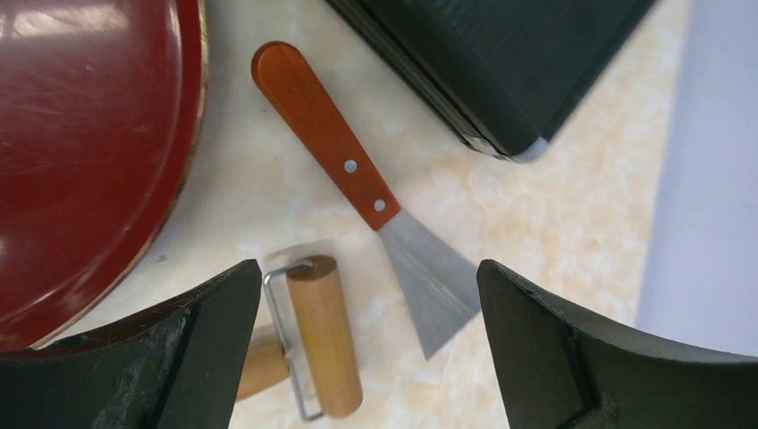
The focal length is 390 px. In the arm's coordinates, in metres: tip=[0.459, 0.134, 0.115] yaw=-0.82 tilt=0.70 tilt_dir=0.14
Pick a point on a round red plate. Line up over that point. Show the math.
Round red plate: at (104, 57)
Spot straight below the gripper: (304, 209)
Offset right in the picture ≈ -0.084 m
Offset up in the picture ≈ 0.078 m
Picture right, in the arm's axes = (cos(yaw), sin(yaw)) = (cos(-0.82), sin(-0.82)) = (0.682, -0.731)
Picture up, in the arm's axes = (-sin(yaw), cos(yaw)) = (0.731, 0.682)
Move = offset right × picture right + offset up × picture up = -0.084 × (0.682, -0.731) + 0.078 × (0.731, 0.682) = (0.000, 0.115) m
Goal = tip + move = (0.459, 0.134) + (0.000, 0.115) = (0.459, 0.249) m
Distance to move = √(0.000² + 0.115²) = 0.115 m
Lined up before moving (within 0.02 m)? 0.115 ≥ 0.02, so no
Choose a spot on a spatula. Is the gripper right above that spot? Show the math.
Spatula: at (435, 273)
Spot straight below the gripper: (304, 209)
Offset right in the picture ≈ 0.091 m
Offset up in the picture ≈ -0.056 m
Picture right, in the arm's axes = (cos(yaw), sin(yaw)) = (cos(-0.82), sin(-0.82)) = (0.682, -0.731)
Picture up, in the arm's axes = (-sin(yaw), cos(yaw)) = (0.731, 0.682)
Move = offset right × picture right + offset up × picture up = 0.091 × (0.682, -0.731) + (-0.056) × (0.731, 0.682) = (0.021, -0.105) m
Goal = tip + move = (0.459, 0.134) + (0.021, -0.105) = (0.480, 0.029) m
Distance to move = √(0.021² + (-0.105)²) = 0.107 m
Lined up (within 0.02 m)? 0.107 ≥ 0.02, so no
